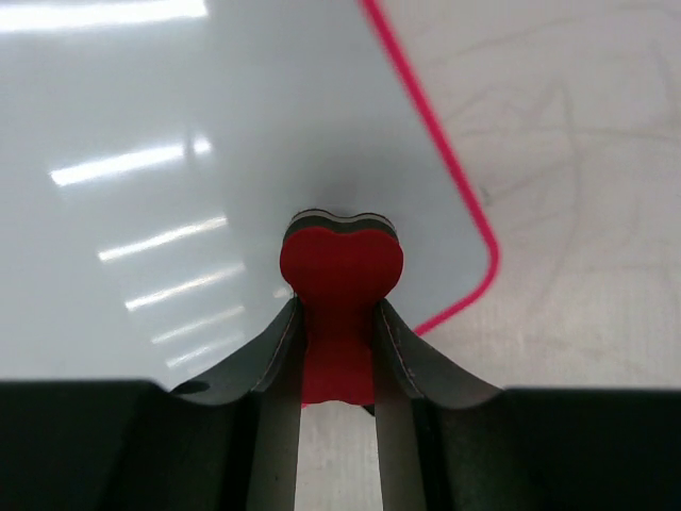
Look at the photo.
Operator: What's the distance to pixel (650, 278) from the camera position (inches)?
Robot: It's 8.7 inches away.
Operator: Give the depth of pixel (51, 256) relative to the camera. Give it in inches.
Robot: Approximately 11.3 inches.
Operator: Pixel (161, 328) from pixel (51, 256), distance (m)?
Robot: Roughly 0.099 meters.
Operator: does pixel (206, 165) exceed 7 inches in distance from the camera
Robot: Yes
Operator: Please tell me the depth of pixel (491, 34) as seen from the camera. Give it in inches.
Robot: 9.5 inches or so.
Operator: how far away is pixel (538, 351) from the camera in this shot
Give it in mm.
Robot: 229 millimeters from the camera.
